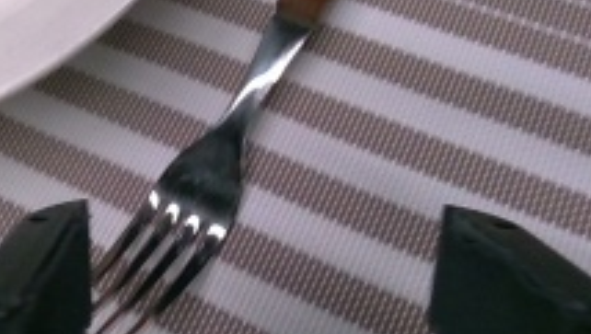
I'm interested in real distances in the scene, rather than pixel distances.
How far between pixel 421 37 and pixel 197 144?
73mm

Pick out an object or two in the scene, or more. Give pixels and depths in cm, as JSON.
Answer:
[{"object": "fork", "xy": [225, 144], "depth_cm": 16.6}]

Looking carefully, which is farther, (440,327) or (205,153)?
(205,153)

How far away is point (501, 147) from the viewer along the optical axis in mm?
172

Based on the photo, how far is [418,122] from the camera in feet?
0.57

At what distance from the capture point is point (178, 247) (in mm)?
157

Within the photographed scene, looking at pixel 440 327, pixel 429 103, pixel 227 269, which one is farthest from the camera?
pixel 429 103

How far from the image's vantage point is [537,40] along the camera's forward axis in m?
0.19

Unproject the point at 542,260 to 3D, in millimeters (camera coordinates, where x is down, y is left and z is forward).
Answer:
(13, -33, 86)

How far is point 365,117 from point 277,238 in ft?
0.14

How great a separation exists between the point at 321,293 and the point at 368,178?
0.03 metres

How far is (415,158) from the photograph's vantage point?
0.556ft

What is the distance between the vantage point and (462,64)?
7.16 inches

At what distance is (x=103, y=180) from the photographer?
0.16 meters

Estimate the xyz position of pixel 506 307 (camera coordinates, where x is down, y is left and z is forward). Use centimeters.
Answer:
(1.9, -2.8, 8.5)

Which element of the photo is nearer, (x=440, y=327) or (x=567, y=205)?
(x=440, y=327)

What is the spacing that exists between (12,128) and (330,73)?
96mm

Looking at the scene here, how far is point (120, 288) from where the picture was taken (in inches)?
5.99
